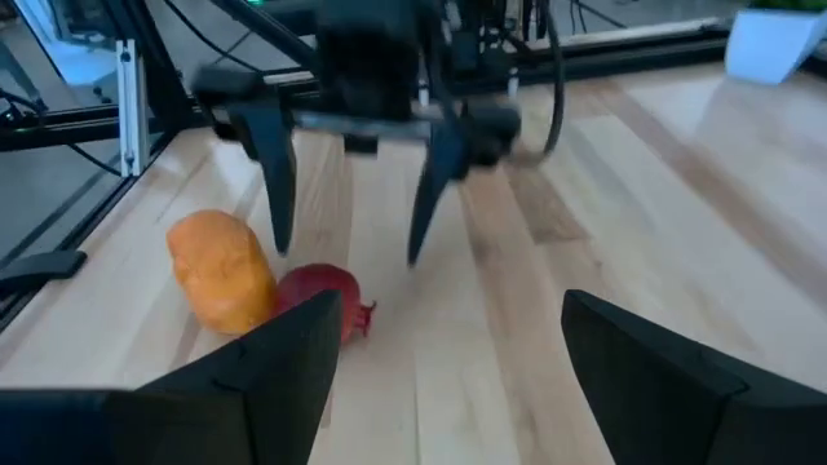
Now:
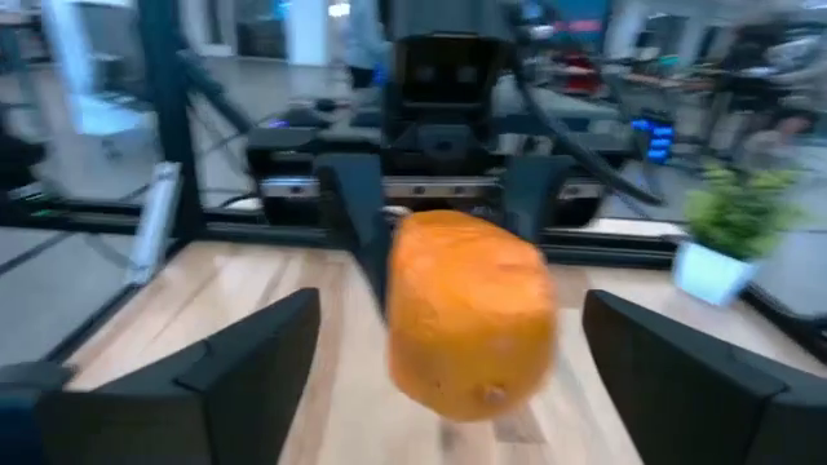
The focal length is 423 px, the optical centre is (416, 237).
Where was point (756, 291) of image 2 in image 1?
[824, 55]
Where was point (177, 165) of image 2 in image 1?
[132, 43]
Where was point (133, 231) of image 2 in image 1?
[117, 129]
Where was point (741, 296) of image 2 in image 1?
[806, 69]
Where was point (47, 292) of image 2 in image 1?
[45, 199]
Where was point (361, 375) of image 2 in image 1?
[377, 211]
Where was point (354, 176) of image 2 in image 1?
moved
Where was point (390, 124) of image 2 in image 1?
moved
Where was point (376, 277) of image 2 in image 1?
moved
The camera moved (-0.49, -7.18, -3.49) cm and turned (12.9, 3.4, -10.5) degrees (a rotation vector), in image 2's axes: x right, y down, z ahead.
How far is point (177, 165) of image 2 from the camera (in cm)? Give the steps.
Match in image 1: (132, 43)
Lens distortion: small
Without the rotation = (132, 43) rotated by (-12.9, -3.4, 10.5) degrees = (151, 97)
Disparity in y = 97 - 165 = -68 px
Pixels from centre = 97 - 237 = -140 px
Depth = (focal length * move down - pixels from centre * move ahead) / disparity = (423 * (-7.18) - (-140) * (-3.49)) / (-68) = (-3037.14 - 488.6) / (-68) = -3525.74 / (-68) = 51.8 cm
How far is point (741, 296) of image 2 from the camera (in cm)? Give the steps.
Match in image 1: (806, 69)
Lens distortion: small
Without the rotation = (806, 69) rotated by (-12.9, -3.4, 10.5) degrees = (761, 240)
Disparity in y = 240 - 296 = -56 px
Pixels from centre = 240 - 237 = 3 px
Depth = (focal length * move down - pixels from centre * move ahead) / disparity = (423 * (-7.18) - 3 * (-3.49)) / (-56) = (-3037.14 - (-10.47)) / (-56) = -3026.67 / (-56) = 54.0 cm
